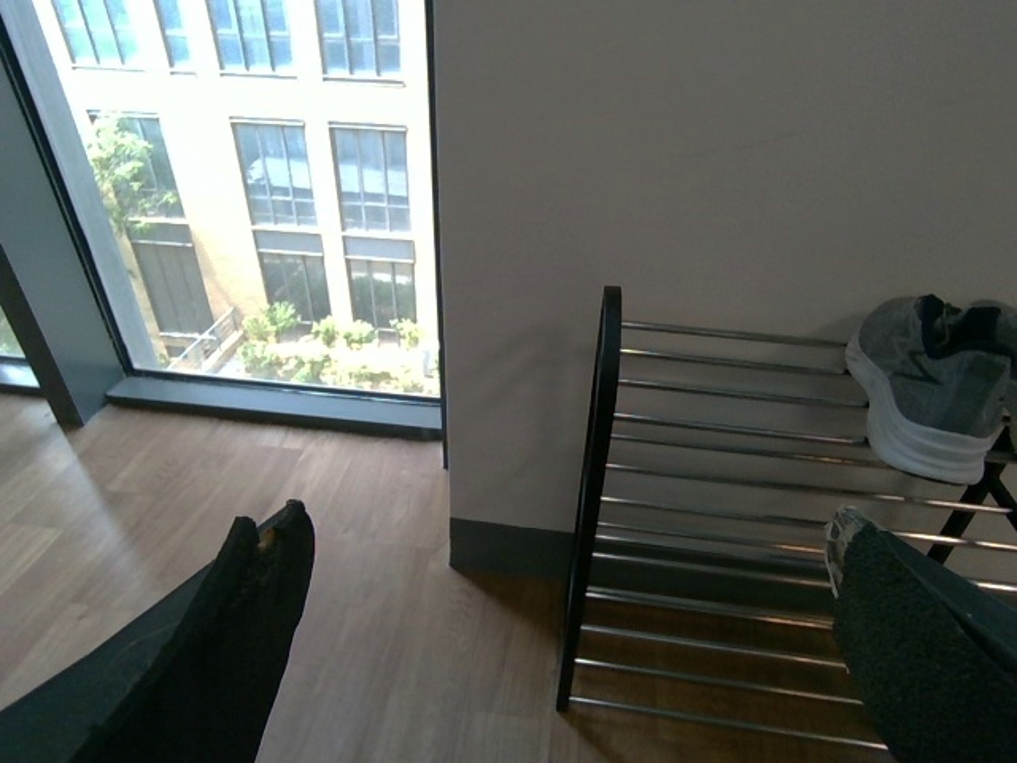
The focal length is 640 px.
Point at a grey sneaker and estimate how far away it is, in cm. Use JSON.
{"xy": [930, 364], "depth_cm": 46.7}
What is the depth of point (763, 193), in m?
0.552
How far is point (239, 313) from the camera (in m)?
1.304
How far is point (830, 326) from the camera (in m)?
0.592
